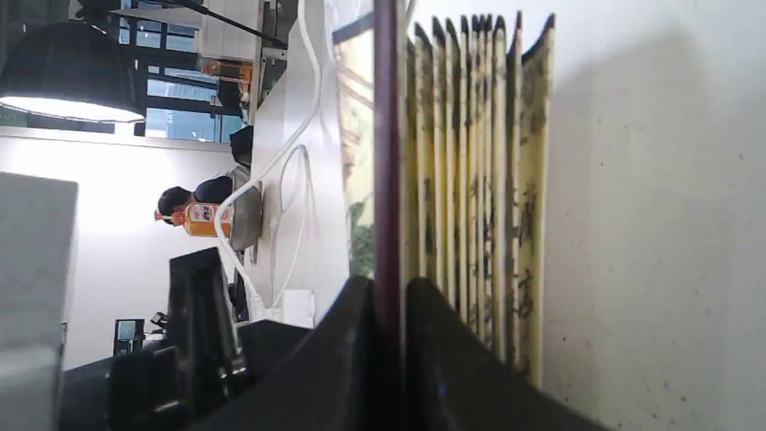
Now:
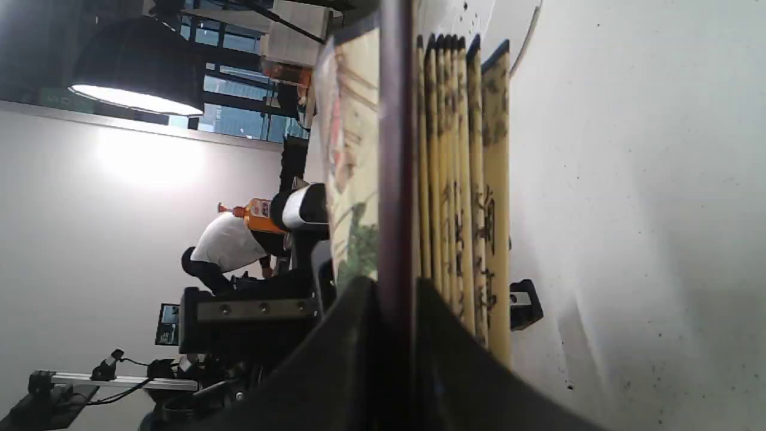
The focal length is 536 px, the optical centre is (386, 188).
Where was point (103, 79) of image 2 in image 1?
[31, 89]
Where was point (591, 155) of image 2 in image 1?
hidden
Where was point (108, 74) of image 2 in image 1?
[37, 84]
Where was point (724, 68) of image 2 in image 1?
out of view
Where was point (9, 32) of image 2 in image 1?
out of view
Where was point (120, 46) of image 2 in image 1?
[47, 54]
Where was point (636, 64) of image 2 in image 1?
out of view
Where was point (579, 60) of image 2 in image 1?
out of view
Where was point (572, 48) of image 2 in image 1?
out of view
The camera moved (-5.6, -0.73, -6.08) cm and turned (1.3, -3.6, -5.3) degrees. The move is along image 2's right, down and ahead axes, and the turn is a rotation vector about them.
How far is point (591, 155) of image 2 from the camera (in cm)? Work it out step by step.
In image 1: hidden, so can't triangulate
Depth by eye: about 28.1 cm
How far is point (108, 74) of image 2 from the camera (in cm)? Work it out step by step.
In image 1: (37, 84)
Lens distortion: small
With the camera's turn undone = (37, 84) rotated by (-1.3, 3.6, 5.3) degrees = (94, 71)
Parallax in x = 94 - 108 = -14 px
Pixels from centre = 94 - 386 = -292 px
Depth = (focal length * move right - pixels from centre * move ahead) / parallax = (536 * (-5.6) - (-292) * (-6.08)) / (-14) = (-3001.6 - 1775.36) / (-14) = -4776.96 / (-14) = 341.2 cm
